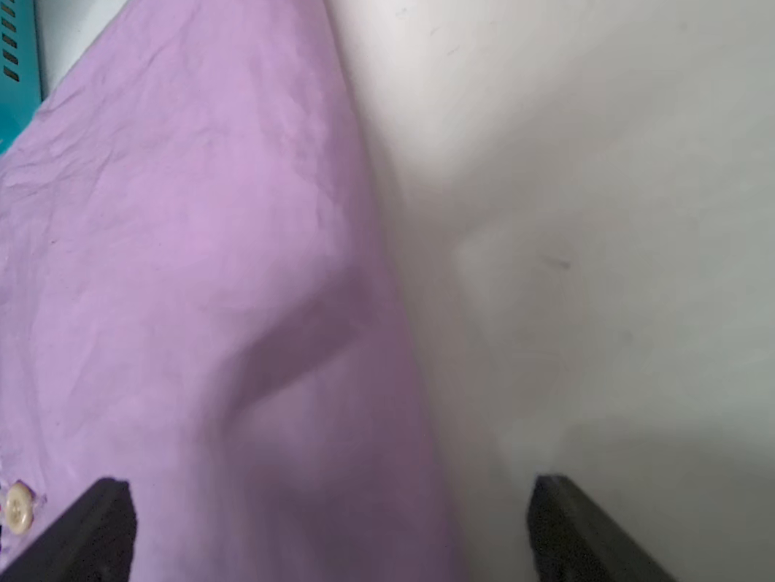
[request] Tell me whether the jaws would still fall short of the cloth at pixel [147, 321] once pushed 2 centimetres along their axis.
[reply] yes
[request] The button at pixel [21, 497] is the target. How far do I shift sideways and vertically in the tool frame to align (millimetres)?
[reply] left: 98 millimetres / down: 56 millimetres
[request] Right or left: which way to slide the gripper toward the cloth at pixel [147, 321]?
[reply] left
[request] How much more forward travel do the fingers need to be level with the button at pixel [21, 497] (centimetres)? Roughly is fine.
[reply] 4 centimetres
